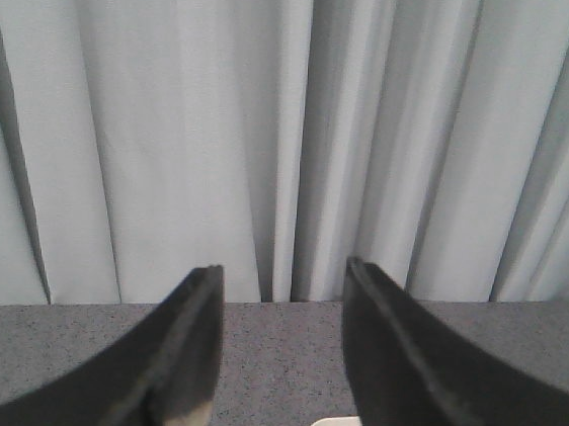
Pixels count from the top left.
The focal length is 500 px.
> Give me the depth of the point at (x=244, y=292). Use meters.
That's 0.71 m.
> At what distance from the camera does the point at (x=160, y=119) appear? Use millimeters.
Roughly 579 mm from the viewpoint.
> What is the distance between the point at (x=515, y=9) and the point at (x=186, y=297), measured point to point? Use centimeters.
Roughly 63 cm in a straight line.
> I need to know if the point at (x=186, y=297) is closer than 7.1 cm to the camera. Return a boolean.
false
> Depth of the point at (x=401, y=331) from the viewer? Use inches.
About 3 in from the camera.
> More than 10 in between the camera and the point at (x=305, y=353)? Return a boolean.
true
